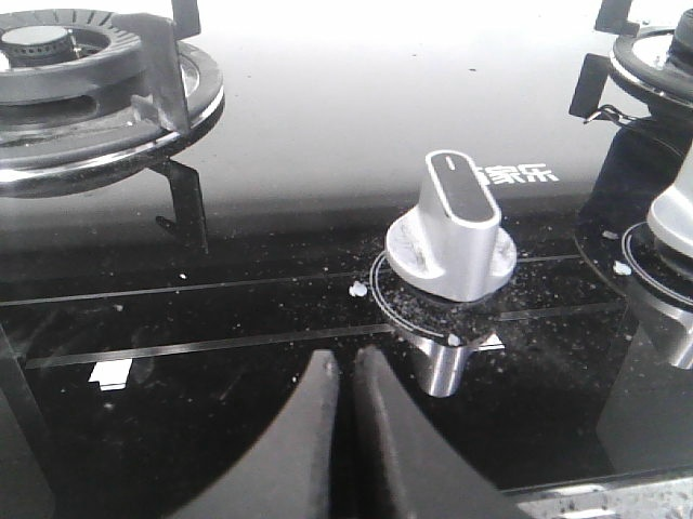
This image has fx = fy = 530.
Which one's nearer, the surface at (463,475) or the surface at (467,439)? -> The surface at (463,475) is nearer.
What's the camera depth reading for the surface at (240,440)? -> Close to 137 millimetres.
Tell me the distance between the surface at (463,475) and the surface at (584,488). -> About 85 millimetres apart.
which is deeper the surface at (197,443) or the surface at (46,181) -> I'd go with the surface at (46,181).
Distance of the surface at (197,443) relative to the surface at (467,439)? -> Straight line: 69 millimetres.
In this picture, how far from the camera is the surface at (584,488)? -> 128 millimetres from the camera.
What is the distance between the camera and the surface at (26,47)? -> Somewhere near 270 millimetres.
